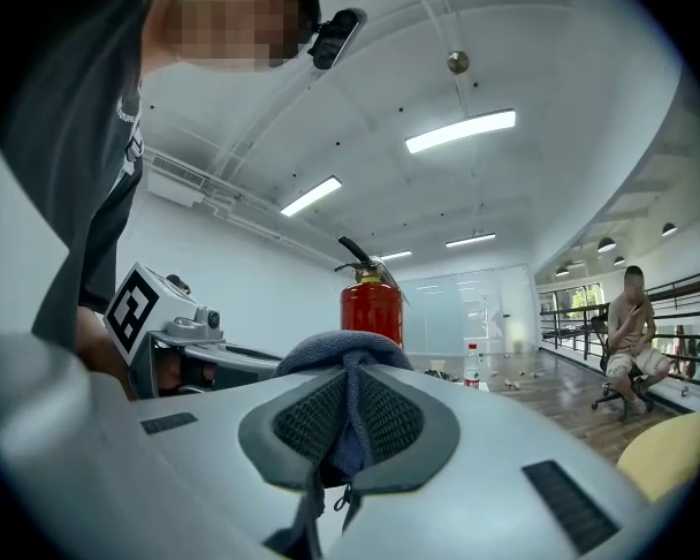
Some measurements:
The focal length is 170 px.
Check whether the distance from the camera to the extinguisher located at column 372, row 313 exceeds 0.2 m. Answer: Yes.
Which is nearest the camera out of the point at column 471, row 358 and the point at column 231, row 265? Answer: The point at column 471, row 358.
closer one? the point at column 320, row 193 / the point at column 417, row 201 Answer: The point at column 320, row 193.
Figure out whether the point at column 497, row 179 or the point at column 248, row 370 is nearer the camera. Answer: The point at column 248, row 370.
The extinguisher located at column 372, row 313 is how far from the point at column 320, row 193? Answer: 2.47 m.
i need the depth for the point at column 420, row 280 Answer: 5.32 m.
